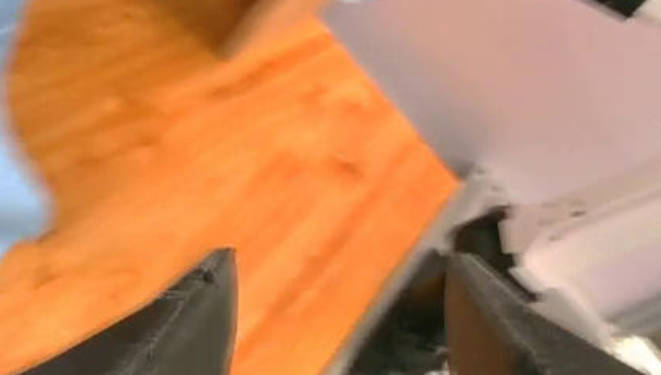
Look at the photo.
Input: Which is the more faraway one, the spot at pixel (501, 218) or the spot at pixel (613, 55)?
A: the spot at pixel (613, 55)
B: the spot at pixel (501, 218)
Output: A: the spot at pixel (613, 55)
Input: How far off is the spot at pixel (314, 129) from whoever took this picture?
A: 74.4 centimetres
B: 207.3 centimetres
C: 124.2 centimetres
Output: A: 74.4 centimetres
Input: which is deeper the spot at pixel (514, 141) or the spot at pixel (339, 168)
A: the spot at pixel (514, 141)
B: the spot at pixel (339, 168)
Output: A: the spot at pixel (514, 141)
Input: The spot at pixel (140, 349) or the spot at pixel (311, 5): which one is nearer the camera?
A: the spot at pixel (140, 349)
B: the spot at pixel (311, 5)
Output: A: the spot at pixel (140, 349)
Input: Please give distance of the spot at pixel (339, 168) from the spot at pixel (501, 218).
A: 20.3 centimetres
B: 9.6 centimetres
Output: A: 20.3 centimetres
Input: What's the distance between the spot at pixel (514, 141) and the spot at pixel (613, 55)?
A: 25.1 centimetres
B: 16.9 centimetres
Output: B: 16.9 centimetres
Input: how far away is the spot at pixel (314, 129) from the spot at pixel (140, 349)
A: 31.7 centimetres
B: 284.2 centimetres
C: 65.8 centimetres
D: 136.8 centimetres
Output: C: 65.8 centimetres
